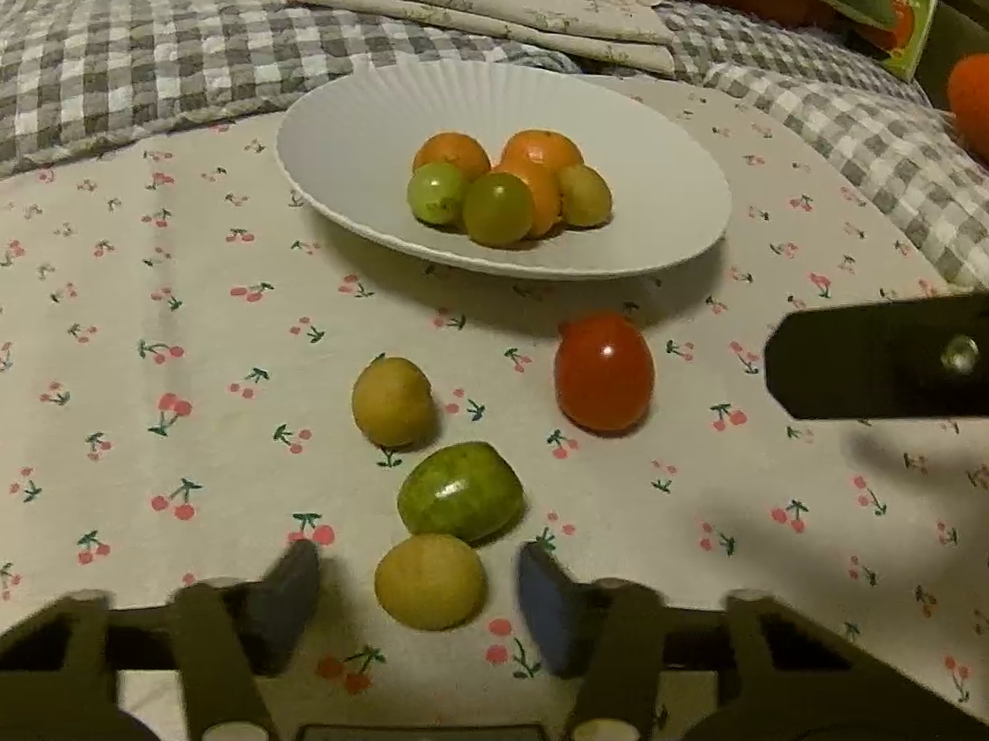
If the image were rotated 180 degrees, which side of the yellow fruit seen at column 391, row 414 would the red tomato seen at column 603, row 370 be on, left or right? left
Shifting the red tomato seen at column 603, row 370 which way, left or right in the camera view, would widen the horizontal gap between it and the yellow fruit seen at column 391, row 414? right
